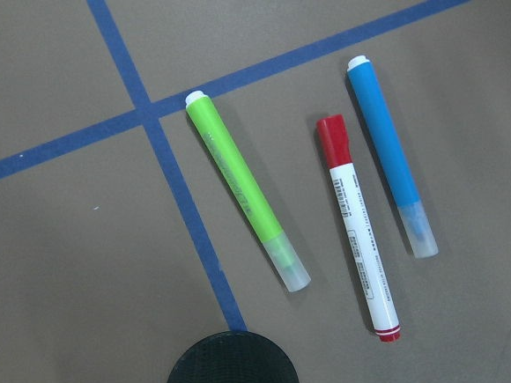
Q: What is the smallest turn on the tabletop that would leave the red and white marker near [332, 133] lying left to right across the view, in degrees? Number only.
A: 74
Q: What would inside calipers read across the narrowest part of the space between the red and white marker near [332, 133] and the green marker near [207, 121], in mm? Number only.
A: 30
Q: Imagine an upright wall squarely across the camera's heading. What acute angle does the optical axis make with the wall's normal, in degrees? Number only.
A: 83
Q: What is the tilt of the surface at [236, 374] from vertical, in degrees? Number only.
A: 2
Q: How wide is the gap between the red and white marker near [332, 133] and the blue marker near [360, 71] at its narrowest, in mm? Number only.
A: 15
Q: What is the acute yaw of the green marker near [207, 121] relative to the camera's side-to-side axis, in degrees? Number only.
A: 61
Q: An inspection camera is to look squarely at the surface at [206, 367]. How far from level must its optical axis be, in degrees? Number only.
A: 0
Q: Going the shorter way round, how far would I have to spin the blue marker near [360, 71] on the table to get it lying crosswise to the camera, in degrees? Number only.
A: 69
